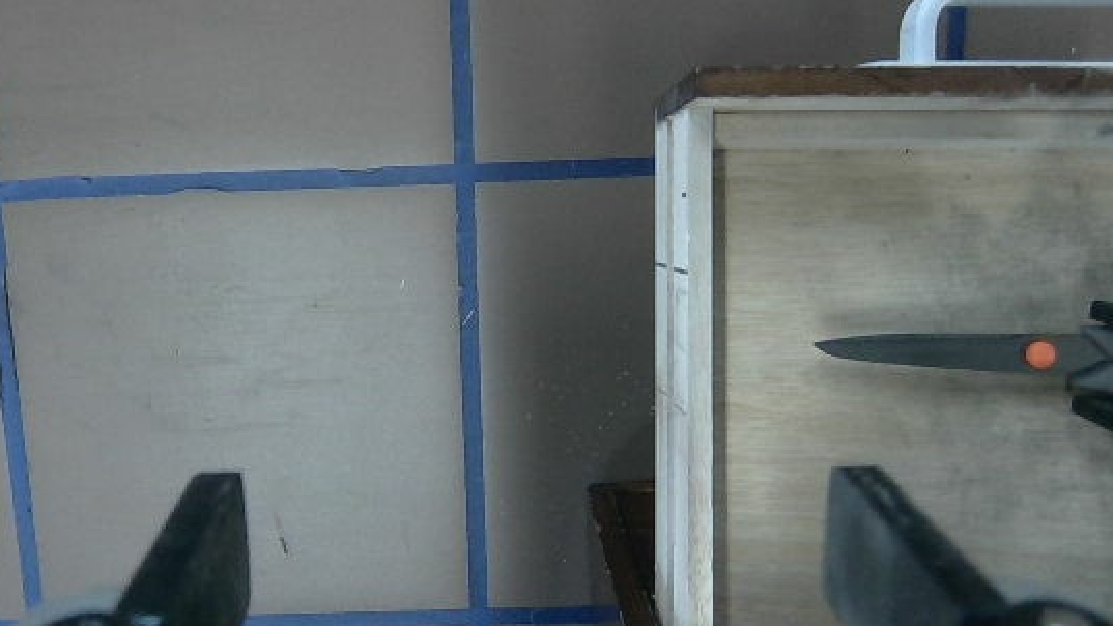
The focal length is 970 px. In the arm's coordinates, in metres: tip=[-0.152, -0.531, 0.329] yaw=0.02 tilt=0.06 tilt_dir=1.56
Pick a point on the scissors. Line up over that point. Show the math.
Scissors: at (1078, 359)
Going straight down, the gripper lands at: (503, 226)
Error right in the image ≈ 0.212 m
Error up in the image ≈ -0.037 m
Image right, in the arm's axes = (cos(yaw), sin(yaw)) = (cos(0.02), sin(0.02)) = (1.000, 0.020)
Image up, in the arm's axes = (-sin(yaw), cos(yaw)) = (-0.020, 1.000)
Move = error right × image right + error up × image up = 0.212 × (1.000, 0.020) + (-0.037) × (-0.020, 1.000) = (0.213, -0.033) m
Target = tip + move = (-0.152, -0.531) + (0.213, -0.033) = (0.061, -0.564) m
Distance to move = √(0.213² + (-0.033)²) = 0.216 m
Lined up already (within 0.02 m)? 0.216 ≥ 0.02, so no
